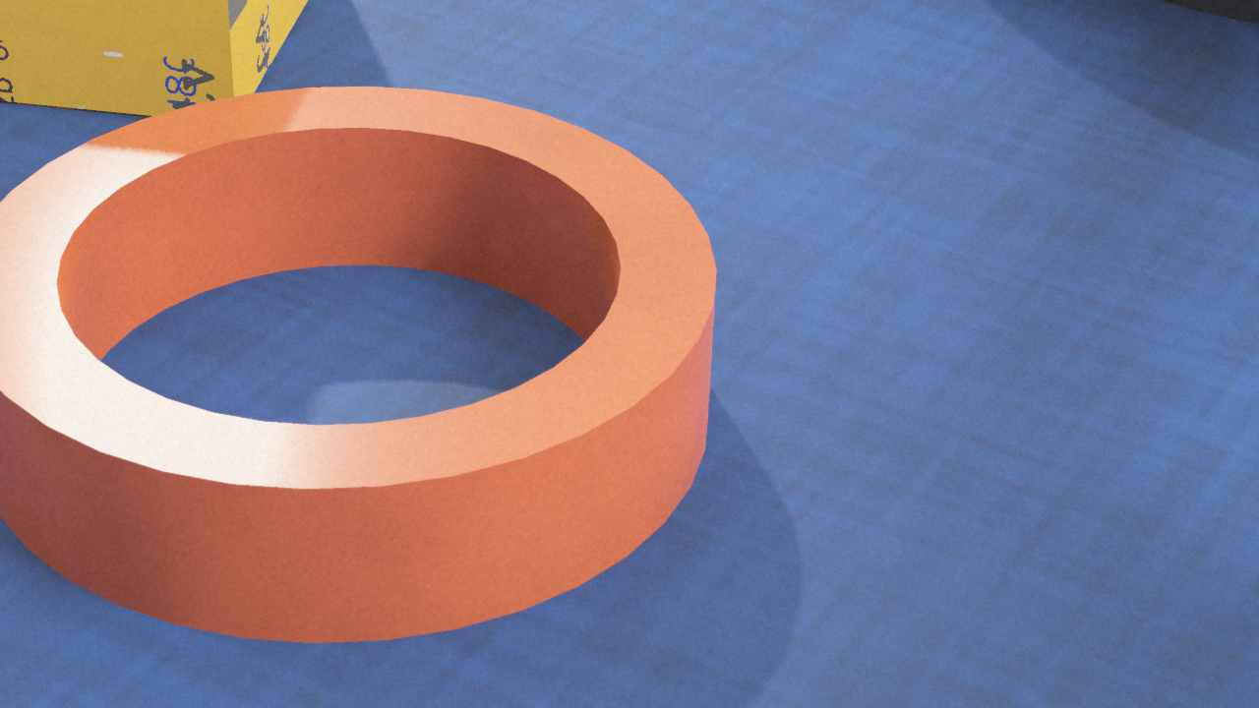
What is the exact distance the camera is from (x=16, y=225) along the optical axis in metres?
0.35

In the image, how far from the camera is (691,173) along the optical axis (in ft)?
1.36

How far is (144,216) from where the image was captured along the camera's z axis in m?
0.36

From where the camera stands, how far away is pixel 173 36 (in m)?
0.41

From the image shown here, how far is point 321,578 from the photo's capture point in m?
0.31

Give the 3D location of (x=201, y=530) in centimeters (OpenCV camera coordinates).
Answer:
(-5.2, 2.1, 30.6)

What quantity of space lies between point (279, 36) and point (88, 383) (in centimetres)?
14.0

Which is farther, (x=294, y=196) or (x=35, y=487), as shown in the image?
(x=294, y=196)

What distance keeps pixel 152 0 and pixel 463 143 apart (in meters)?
0.07

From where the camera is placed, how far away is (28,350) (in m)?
0.32

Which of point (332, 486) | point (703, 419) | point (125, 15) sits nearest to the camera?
point (332, 486)

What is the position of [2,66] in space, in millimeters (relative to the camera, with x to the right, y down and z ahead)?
(-105, -48, 422)

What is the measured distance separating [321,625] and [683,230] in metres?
0.08

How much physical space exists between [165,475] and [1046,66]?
0.680 ft

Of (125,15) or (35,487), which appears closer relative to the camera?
(35,487)

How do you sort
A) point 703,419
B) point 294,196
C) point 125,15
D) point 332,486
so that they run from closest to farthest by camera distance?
point 332,486 < point 703,419 < point 294,196 < point 125,15

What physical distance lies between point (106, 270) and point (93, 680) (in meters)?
0.07

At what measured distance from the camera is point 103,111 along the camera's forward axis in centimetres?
42.4

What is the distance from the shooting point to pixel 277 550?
0.30m

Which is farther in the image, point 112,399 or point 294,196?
point 294,196

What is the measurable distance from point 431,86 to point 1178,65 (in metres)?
0.13

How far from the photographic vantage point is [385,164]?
1.237 ft

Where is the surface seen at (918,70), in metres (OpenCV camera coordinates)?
(0.051, -0.050, 0.447)
